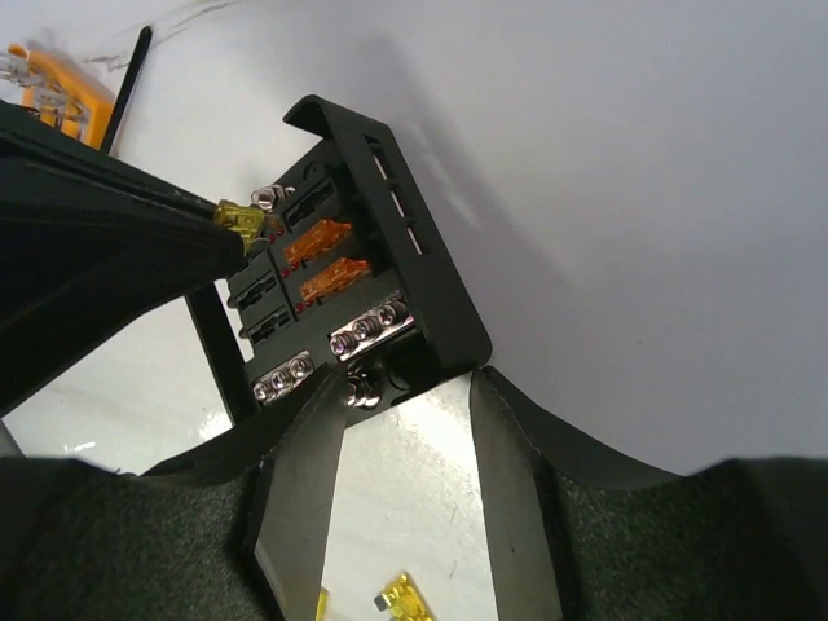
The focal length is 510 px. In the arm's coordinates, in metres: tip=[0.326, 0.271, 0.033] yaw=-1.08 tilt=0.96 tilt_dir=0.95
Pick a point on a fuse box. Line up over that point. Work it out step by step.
Fuse box: pixel (387, 233)
Going straight down, the gripper lands at: (398, 375)
Offset right in the picture ≈ 0.003 m
Offset up in the picture ≈ 0.040 m
Picture right, in the arm's axes = (cos(yaw), sin(yaw)) = (cos(-1.08), sin(-1.08)) = (0.471, -0.882)
Picture up, in the arm's axes = (-sin(yaw), cos(yaw)) = (0.882, 0.471)
Move = offset right * picture right + offset up * picture up = 0.003 * (0.471, -0.882) + 0.040 * (0.882, 0.471) = (0.037, 0.016) m
Goal = tip + move = (0.326, 0.271) + (0.037, 0.016) = (0.363, 0.287) m
Distance to move = sqrt(0.037^2 + 0.016^2) = 0.040 m
Already lined up (within 0.02 m)? 0.040 >= 0.02, so no
